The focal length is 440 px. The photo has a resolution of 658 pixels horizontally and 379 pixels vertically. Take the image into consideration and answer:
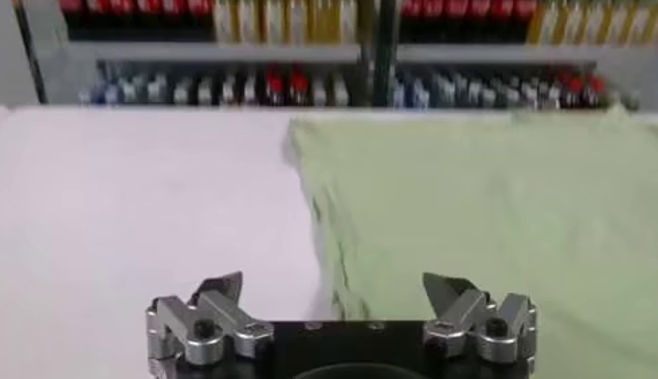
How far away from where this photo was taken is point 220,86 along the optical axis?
146.4 cm

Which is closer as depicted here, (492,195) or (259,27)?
(492,195)

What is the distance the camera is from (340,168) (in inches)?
20.40

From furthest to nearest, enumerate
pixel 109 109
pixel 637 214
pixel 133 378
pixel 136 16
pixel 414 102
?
pixel 414 102 > pixel 136 16 > pixel 109 109 > pixel 637 214 > pixel 133 378

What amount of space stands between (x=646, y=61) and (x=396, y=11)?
95.2 cm

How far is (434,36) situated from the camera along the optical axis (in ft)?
4.50

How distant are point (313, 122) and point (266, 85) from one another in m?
0.86

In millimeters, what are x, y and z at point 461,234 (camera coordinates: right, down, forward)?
(123, 42, 420)

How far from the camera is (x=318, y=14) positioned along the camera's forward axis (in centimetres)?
129.8

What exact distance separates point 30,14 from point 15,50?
2.498 ft

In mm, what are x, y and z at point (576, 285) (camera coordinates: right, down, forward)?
(200, 77, 369)

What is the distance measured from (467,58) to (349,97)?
39.1cm

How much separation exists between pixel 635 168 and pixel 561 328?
325 millimetres

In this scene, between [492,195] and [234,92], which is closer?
[492,195]

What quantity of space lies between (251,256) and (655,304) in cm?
32.2

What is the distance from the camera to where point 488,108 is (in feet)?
4.80

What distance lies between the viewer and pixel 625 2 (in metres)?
1.36

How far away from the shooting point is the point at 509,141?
23.65 inches

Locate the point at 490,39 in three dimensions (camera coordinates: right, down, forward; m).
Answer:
(0.507, -0.470, 1.395)

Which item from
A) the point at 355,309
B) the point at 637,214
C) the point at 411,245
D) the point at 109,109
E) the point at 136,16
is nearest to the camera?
the point at 355,309

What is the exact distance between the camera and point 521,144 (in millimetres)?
598

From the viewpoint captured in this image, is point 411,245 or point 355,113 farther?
point 355,113

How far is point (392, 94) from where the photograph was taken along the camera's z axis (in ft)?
4.38
